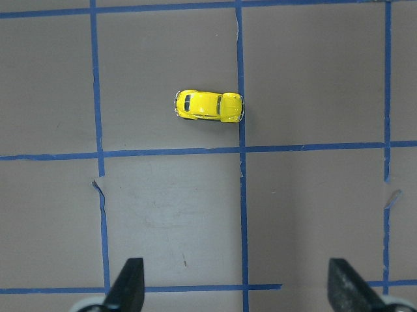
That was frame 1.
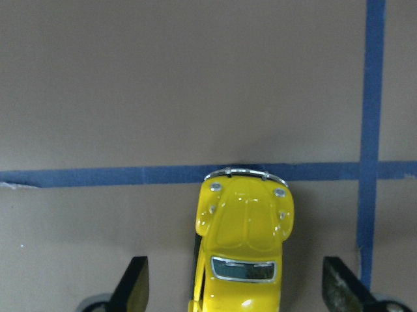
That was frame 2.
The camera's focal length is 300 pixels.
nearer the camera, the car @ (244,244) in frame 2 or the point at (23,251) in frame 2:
the car @ (244,244) in frame 2
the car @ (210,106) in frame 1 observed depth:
46.5 cm
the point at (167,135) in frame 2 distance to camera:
15.9 cm
